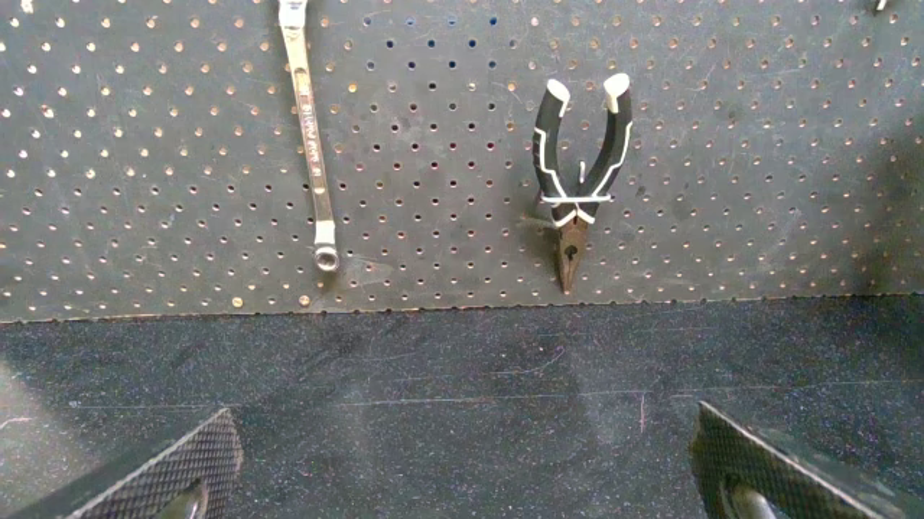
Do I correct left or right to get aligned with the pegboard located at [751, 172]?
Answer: Hmm, right.
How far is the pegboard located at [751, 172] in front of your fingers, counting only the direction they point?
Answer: Estimated 274 mm.
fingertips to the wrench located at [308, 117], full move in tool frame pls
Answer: Looks like 105 mm left, 24 mm up and 226 mm forward.
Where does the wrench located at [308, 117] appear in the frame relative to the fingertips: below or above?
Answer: The wrench located at [308, 117] appears above the fingertips in the frame.
